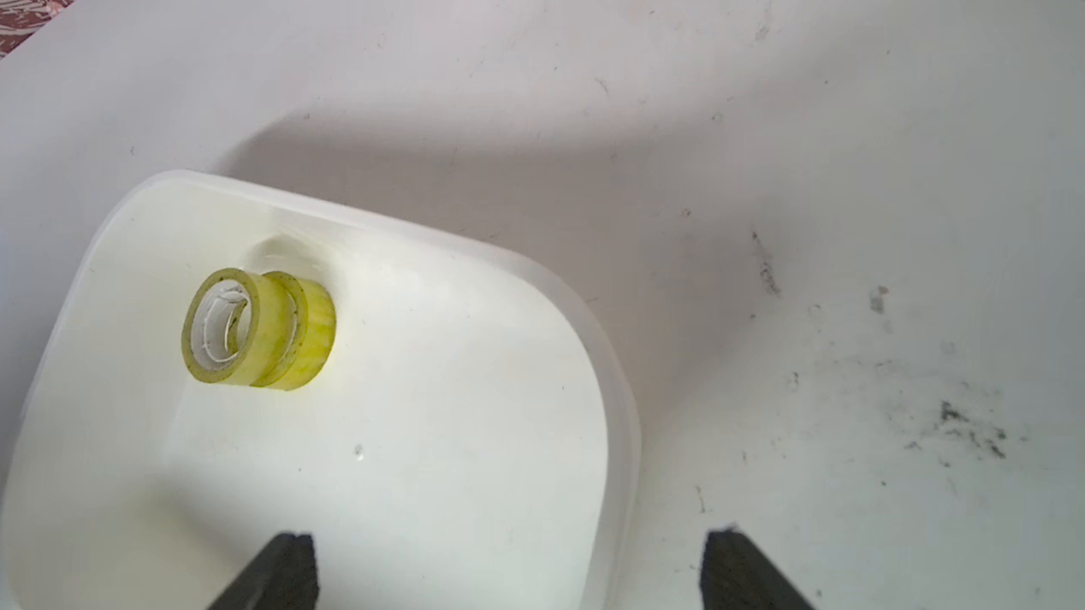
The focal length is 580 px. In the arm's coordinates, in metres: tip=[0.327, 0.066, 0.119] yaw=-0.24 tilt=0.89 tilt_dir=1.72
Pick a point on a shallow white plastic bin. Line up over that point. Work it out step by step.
Shallow white plastic bin: pixel (452, 457)
Where the gripper would land: (644, 507)
Offset right in the picture ≈ -0.072 m
Offset up in the picture ≈ 0.013 m
Picture right, in the arm's axes = (cos(yaw), sin(yaw)) = (cos(-0.24), sin(-0.24)) = (0.971, -0.238)
Picture up, in the arm's axes = (-sin(yaw), cos(yaw)) = (0.238, 0.971)
Move = offset right × picture right + offset up × picture up = -0.072 × (0.971, -0.238) + 0.013 × (0.238, 0.971) = (-0.067, 0.030) m
Goal = tip + move = (0.327, 0.066) + (-0.067, 0.030) = (0.260, 0.096) m
Distance to move = √((-0.067)² + 0.030²) = 0.073 m
Already lined up (within 0.02 m)? 0.073 ≥ 0.02, so no
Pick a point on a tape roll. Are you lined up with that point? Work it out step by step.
Tape roll: pixel (304, 357)
Where the gripper would land: (644, 507)
Offset right in the picture ≈ -0.139 m
Offset up in the picture ≈ 0.050 m
Picture right, in the arm's axes = (cos(yaw), sin(yaw)) = (cos(-0.24), sin(-0.24)) = (0.971, -0.238)
Picture up, in the arm's axes = (-sin(yaw), cos(yaw)) = (0.238, 0.971)
Move = offset right × picture right + offset up × picture up = -0.139 × (0.971, -0.238) + 0.050 × (0.238, 0.971) = (-0.123, 0.082) m
Goal = tip + move = (0.327, 0.066) + (-0.123, 0.082) = (0.204, 0.148) m
Distance to move = √((-0.123)² + 0.082²) = 0.148 m
Lined up (within 0.02 m)? 0.148 ≥ 0.02, so no
